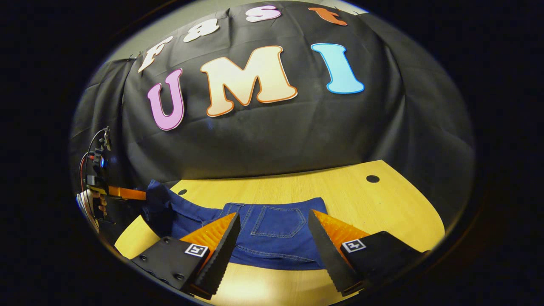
For this image, is the camera closer to the point at <231, 217> or not, when compared with the point at <276, 89>? (Y/N)
Answer: Y
Find the depth of the point at <359, 74>. In centimeters, please.
Answer: 38.1 centimetres
Let me know the depth of the point at <299, 158>. In centimeters, please.
Answer: 56.2 centimetres
